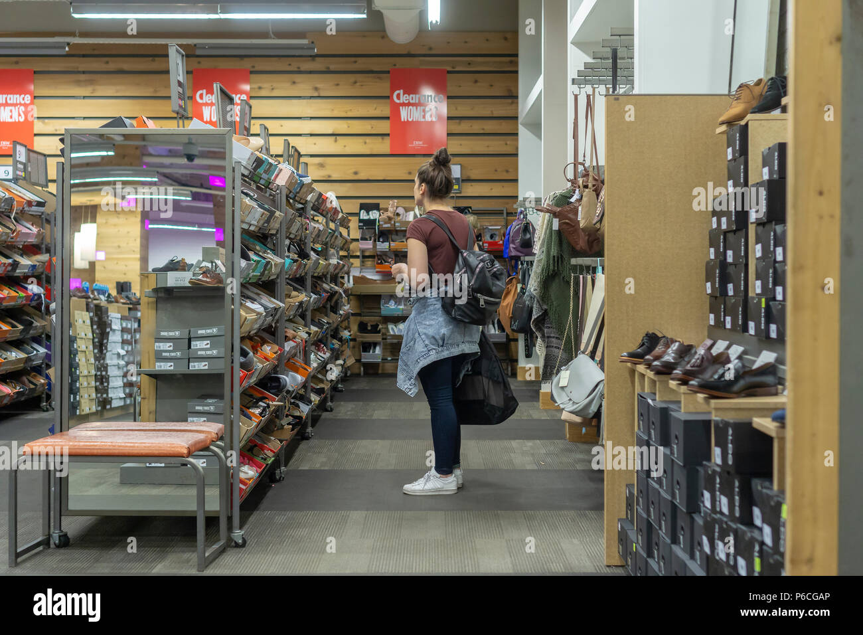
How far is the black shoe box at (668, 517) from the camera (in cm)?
222.3
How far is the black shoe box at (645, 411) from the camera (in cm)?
247.1
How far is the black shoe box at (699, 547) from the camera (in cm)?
202.7
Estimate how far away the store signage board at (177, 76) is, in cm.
328.7
